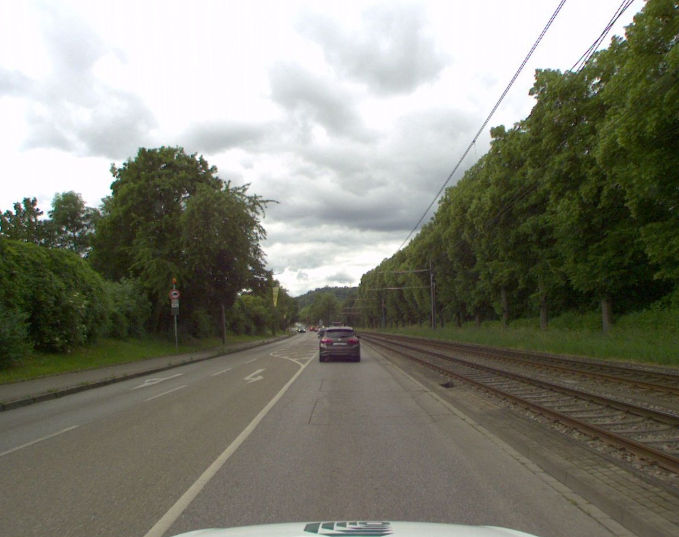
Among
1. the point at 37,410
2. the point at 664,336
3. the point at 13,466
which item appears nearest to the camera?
the point at 13,466

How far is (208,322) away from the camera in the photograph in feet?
154

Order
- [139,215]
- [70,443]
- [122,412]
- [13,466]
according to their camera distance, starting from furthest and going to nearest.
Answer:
[139,215]
[122,412]
[70,443]
[13,466]

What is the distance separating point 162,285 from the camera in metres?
34.8

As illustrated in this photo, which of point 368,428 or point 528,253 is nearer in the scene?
point 368,428

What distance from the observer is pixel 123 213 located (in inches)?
1413

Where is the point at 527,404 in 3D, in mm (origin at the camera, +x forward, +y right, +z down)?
(9635, 3517, 2519)

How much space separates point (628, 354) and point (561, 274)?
1393cm

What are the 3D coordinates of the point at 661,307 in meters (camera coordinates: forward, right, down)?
(25.60, 15.73, 1.95)

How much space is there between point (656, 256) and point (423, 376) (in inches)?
559

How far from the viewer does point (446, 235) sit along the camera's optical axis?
49.6 metres

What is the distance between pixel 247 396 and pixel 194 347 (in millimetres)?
29145

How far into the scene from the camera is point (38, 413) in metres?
10.5

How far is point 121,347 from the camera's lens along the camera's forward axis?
91.3 feet

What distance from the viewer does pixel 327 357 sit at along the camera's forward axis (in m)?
22.1

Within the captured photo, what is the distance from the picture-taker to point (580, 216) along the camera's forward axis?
83.4ft

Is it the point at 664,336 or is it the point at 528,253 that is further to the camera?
the point at 528,253

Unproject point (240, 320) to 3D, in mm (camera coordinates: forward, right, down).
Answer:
(64311, -12145, 6427)

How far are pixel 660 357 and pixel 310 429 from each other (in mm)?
13161

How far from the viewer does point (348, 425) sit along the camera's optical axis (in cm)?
776

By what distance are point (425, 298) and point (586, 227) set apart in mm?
45328

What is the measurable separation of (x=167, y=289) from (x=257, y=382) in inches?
894

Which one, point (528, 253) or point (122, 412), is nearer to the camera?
point (122, 412)
